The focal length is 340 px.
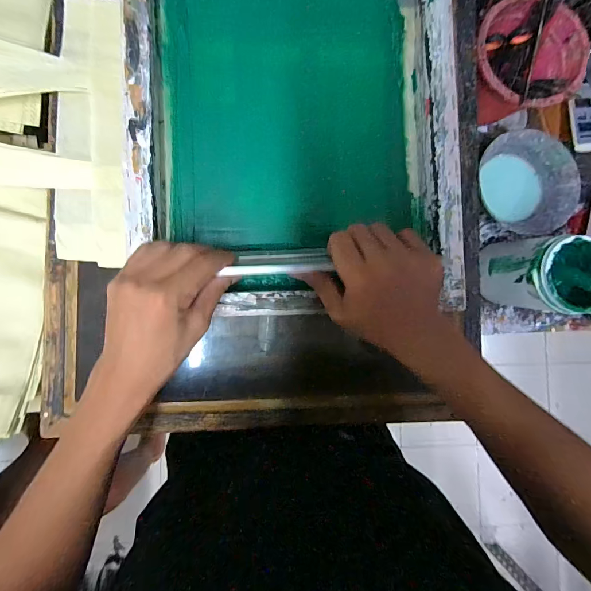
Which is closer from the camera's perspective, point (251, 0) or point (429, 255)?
point (429, 255)

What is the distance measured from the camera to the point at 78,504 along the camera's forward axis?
0.262m

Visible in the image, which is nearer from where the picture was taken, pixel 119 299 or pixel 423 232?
pixel 119 299

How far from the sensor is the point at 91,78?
0.328m

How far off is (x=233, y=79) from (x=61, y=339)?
13.65 inches

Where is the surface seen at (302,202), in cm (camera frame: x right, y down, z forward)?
(0.6, -11.0, 37.9)

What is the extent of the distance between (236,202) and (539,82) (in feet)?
1.559

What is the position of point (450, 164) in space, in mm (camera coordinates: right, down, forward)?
(166, -146, 370)

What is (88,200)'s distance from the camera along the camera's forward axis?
34.2 centimetres

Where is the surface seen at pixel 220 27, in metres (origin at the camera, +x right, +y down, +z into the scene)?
(-0.086, -0.303, 0.340)

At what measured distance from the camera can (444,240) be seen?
37.8 centimetres

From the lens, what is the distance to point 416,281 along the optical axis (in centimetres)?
28.8

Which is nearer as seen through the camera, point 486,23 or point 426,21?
point 426,21

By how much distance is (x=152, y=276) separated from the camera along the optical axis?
0.785ft

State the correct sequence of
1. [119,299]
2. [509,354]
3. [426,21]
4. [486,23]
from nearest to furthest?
[119,299], [426,21], [486,23], [509,354]

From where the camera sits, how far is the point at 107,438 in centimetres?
26.4

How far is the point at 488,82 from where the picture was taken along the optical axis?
44.5cm

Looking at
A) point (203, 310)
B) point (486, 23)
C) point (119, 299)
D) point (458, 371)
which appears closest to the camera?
point (119, 299)

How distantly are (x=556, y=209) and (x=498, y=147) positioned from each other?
0.426ft

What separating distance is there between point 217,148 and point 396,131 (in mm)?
207

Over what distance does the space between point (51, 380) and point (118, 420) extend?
0.550 feet

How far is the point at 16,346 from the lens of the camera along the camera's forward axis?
1.219 feet

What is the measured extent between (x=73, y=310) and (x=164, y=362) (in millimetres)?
188
